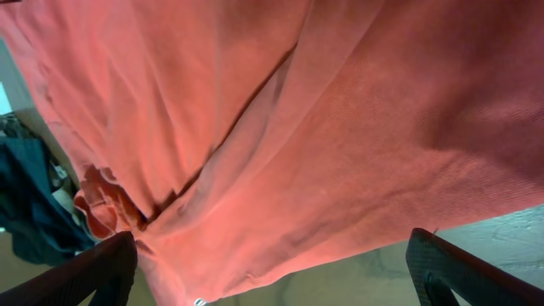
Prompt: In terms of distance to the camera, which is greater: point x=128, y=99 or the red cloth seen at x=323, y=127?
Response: Point x=128, y=99.

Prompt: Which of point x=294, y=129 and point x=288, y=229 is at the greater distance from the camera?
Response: Point x=288, y=229.

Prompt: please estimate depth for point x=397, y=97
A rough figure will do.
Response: 11cm.

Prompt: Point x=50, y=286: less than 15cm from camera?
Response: Yes.

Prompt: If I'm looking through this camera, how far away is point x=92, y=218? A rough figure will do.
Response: 41cm.

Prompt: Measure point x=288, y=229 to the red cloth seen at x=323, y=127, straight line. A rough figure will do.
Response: 9cm.

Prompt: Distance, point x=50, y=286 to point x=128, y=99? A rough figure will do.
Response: 21cm.

